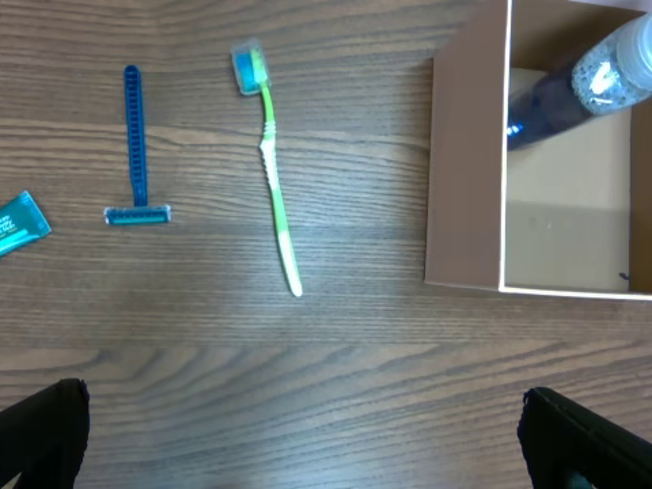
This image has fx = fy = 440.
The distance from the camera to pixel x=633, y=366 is 15 inches.
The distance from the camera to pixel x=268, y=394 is 13 inches.
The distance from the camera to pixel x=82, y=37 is 12 inches.
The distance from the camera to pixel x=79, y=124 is 12 inches.
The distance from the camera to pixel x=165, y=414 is 12 inches.
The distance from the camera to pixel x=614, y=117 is 15 inches.
